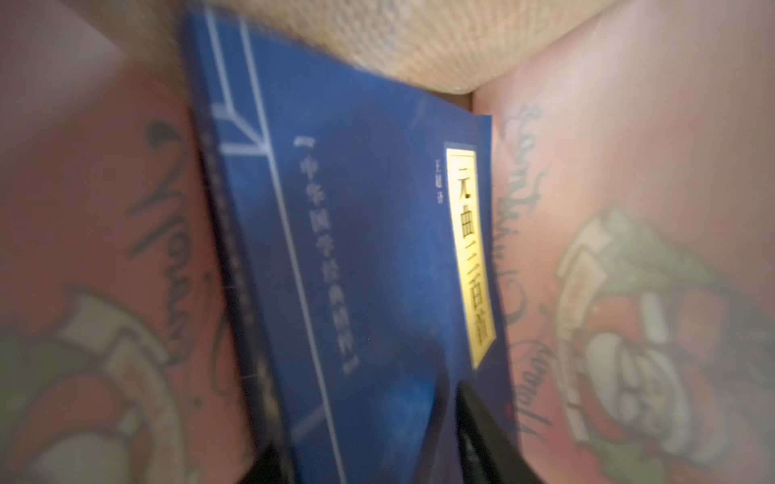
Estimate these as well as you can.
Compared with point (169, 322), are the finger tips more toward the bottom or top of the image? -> bottom
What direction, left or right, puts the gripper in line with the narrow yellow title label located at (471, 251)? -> right
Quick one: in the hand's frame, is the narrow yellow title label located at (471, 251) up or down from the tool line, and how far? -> 1.3 inches up
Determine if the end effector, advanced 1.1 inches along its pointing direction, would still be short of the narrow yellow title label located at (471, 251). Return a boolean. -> true
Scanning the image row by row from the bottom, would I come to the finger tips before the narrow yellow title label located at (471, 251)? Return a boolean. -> true
